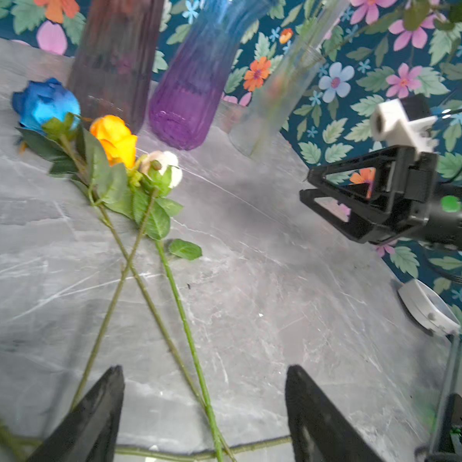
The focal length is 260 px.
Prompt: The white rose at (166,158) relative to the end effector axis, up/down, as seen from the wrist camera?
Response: In the end effector frame, the vertical misalignment between the approach axis and the white rose at (166,158) is 22 millimetres up.

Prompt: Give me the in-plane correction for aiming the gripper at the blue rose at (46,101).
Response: Lining up the fingers on the blue rose at (46,101) means moving them 157 millimetres left and 83 millimetres up.

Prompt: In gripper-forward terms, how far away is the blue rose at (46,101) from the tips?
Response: Along where the gripper points, the separation between its tips and the blue rose at (46,101) is 226 millimetres.

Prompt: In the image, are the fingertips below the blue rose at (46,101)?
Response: Yes.

